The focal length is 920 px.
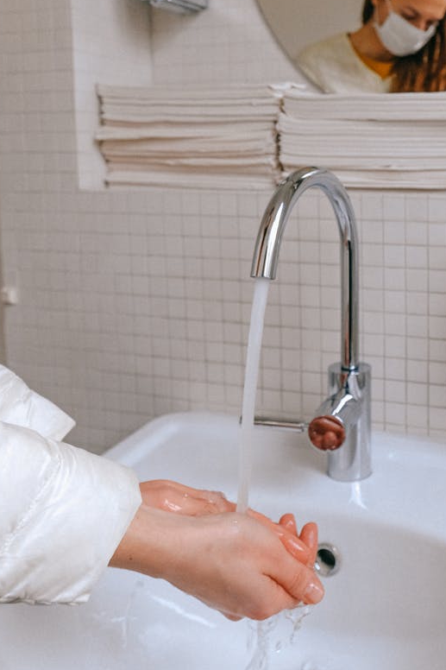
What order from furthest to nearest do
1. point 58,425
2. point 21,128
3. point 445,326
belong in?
point 21,128 → point 445,326 → point 58,425

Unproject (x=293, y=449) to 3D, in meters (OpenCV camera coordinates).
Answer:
(0.09, 0.15, 1.21)

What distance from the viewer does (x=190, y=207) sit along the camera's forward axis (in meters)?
1.27

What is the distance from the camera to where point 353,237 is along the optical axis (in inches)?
41.1

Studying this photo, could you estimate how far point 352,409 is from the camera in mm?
1053

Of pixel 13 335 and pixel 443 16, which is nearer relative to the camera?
pixel 443 16

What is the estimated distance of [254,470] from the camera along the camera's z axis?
1.17 meters

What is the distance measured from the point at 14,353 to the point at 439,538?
29.8 inches

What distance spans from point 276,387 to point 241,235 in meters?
0.21

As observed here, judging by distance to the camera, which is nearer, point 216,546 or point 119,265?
point 216,546

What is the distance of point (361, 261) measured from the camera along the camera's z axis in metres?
1.17

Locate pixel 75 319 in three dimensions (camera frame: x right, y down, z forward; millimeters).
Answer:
(-222, -23, 1383)

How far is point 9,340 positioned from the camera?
144cm

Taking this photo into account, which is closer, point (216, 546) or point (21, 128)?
point (216, 546)

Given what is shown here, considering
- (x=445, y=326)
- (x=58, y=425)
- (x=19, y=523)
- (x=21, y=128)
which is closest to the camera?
(x=19, y=523)

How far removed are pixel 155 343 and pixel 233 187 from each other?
0.25 m

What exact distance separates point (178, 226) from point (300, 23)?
33cm

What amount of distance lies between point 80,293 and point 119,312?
69 millimetres

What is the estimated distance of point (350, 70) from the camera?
1.23 meters

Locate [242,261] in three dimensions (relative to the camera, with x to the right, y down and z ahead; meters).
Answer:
(0.03, -0.10, 1.25)

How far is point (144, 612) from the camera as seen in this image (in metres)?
1.01

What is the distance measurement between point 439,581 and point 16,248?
0.80 m

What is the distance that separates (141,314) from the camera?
1334 mm
